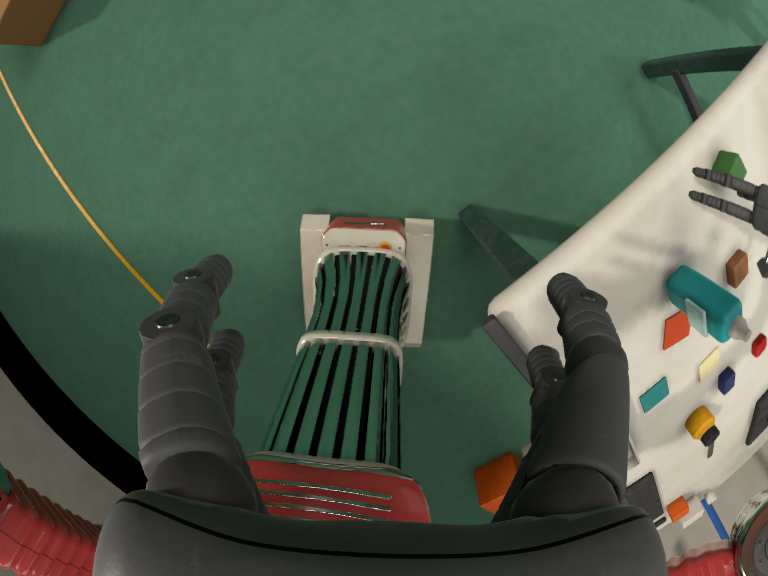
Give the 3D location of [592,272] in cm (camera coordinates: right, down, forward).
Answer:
(31.6, -2.3, 42.6)

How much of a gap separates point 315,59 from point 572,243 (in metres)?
1.10

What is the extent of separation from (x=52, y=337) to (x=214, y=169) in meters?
2.22

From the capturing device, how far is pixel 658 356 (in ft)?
1.62

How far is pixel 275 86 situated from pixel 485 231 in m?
0.94

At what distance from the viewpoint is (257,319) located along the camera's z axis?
146.0 centimetres

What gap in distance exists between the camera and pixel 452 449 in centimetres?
182.2

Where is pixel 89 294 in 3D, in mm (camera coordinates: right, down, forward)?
(-1829, 40, 1448)

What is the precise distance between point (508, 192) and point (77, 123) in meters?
2.17

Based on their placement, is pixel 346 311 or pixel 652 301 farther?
pixel 346 311

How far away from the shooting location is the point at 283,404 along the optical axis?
0.56 meters

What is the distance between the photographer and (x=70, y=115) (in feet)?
3.26

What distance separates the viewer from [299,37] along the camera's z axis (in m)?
0.95

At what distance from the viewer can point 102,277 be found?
139.5 centimetres

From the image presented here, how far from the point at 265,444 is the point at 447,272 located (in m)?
1.03

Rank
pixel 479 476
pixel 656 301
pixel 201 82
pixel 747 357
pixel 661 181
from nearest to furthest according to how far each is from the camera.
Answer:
pixel 661 181 < pixel 656 301 < pixel 747 357 < pixel 201 82 < pixel 479 476

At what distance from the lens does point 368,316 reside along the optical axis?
843 mm

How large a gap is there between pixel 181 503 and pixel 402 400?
5.620 ft

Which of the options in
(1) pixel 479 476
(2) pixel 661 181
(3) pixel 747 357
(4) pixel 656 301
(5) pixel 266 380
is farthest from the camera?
(1) pixel 479 476

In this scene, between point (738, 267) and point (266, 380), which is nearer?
point (738, 267)

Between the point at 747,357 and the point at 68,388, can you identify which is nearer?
the point at 747,357

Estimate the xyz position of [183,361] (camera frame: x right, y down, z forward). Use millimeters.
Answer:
(-43, 16, 60)

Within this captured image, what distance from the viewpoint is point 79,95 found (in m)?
0.95
